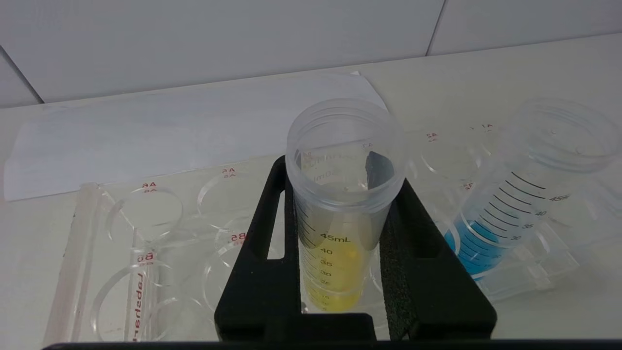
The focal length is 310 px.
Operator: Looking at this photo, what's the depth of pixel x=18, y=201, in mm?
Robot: 221 millimetres
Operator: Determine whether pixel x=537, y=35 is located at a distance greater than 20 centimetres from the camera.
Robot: yes
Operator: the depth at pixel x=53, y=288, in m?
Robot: 0.184 metres
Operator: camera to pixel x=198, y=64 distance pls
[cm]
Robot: 29.8 centimetres
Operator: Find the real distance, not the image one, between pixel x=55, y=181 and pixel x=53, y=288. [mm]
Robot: 86 millimetres
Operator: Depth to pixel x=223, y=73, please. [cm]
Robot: 31.1 centimetres
